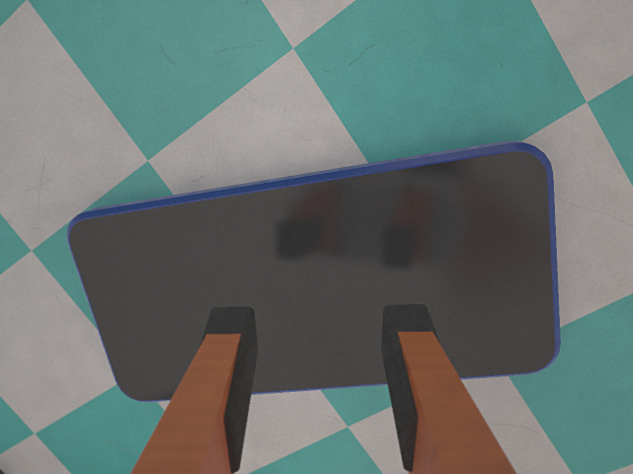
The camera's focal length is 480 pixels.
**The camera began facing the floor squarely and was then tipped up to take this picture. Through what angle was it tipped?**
19°

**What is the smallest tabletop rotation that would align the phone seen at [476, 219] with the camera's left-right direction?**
10°

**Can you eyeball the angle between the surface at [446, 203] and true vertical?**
90°

